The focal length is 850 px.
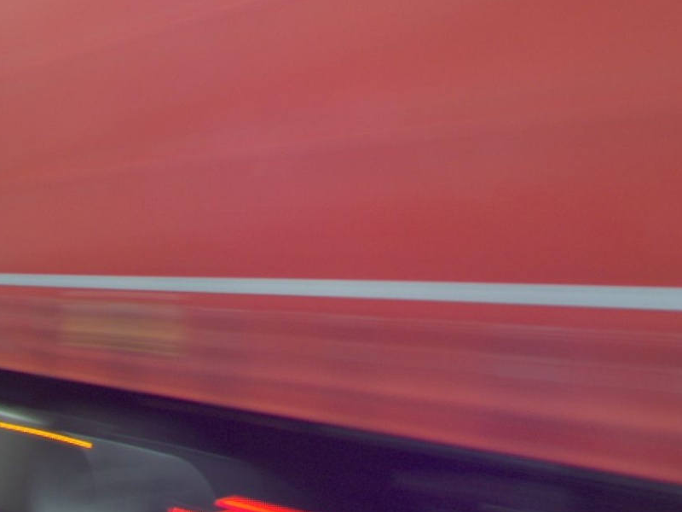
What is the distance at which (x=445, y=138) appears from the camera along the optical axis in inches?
96.5

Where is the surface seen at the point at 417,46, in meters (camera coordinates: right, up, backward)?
(0.22, 0.60, -2.50)

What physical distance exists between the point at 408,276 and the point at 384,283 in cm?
12

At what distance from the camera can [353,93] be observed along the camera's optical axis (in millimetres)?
2662

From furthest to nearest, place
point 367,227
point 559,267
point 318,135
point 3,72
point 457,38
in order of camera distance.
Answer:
point 3,72 → point 318,135 → point 367,227 → point 457,38 → point 559,267

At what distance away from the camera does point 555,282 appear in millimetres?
2068

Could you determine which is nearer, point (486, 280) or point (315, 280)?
point (486, 280)

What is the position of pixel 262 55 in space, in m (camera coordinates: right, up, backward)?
(-0.27, 0.67, -2.89)

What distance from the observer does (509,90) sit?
232 cm

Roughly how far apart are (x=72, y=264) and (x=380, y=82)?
62.5 inches

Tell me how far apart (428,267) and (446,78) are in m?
0.55

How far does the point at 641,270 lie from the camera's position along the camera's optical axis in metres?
1.99

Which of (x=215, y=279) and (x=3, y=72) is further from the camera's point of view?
(x=3, y=72)

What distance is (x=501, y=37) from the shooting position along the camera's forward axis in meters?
2.33

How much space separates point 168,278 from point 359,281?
2.91 ft

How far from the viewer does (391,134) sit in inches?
101

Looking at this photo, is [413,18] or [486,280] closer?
[486,280]

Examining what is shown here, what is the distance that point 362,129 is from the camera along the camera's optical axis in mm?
2650

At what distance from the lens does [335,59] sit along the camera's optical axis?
8.82ft

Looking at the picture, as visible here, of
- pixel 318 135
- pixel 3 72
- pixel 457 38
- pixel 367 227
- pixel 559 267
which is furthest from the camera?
pixel 3 72

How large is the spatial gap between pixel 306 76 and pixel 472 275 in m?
0.95

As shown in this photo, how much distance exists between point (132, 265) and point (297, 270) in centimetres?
90

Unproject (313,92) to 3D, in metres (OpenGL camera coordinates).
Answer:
(-0.09, 0.52, -2.77)
